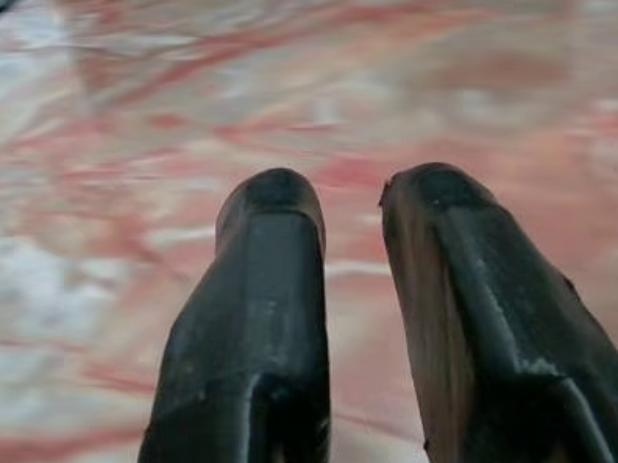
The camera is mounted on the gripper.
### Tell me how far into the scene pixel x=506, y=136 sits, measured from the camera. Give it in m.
0.291 meters

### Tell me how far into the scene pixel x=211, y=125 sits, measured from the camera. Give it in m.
0.349 meters

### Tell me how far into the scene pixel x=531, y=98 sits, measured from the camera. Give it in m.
0.317 meters

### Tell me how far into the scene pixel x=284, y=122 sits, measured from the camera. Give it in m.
0.335 meters

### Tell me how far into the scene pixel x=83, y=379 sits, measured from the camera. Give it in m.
0.201 meters

